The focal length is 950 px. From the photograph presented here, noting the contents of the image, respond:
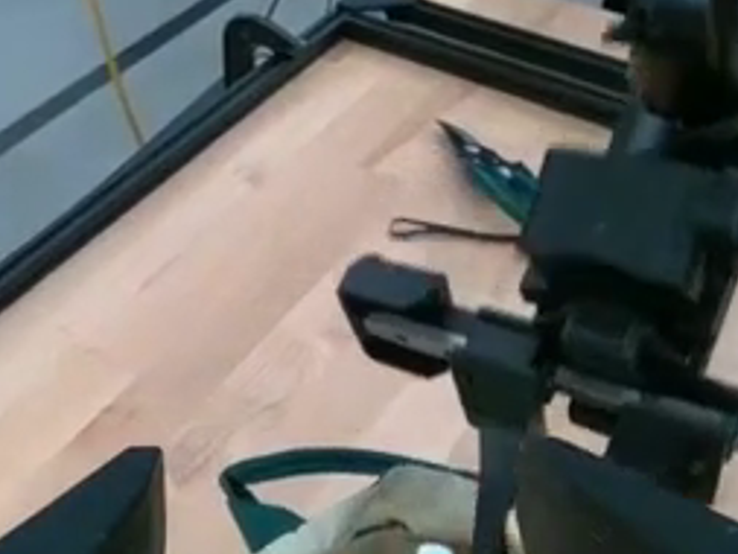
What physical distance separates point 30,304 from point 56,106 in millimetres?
1901

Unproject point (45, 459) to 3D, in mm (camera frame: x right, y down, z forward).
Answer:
(-191, 108, 534)

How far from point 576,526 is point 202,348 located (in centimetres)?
53.3

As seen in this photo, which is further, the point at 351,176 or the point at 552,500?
the point at 351,176

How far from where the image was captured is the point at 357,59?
87.8cm

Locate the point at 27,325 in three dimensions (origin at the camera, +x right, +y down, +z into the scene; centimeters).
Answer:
(-23.0, 3.2, 61.2)

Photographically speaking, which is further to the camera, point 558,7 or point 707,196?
point 558,7

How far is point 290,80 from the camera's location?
84.8 centimetres

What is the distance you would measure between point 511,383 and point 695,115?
0.09 metres

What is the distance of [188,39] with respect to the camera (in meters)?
2.67

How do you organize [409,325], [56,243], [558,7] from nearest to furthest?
[409,325], [56,243], [558,7]

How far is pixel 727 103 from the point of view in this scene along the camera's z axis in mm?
284

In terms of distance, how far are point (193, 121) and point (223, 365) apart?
0.25m

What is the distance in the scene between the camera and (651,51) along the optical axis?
283mm

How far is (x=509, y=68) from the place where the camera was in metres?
0.86

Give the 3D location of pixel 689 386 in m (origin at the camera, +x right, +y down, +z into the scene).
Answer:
(0.092, 0.032, 0.286)

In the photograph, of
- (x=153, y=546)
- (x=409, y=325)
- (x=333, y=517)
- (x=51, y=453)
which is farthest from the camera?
(x=51, y=453)

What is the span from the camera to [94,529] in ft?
0.26

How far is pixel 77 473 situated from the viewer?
20.85 inches

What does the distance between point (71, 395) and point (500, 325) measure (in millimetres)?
351

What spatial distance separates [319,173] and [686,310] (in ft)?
1.64

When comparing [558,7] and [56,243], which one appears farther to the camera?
[558,7]

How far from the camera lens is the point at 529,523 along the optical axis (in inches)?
4.14
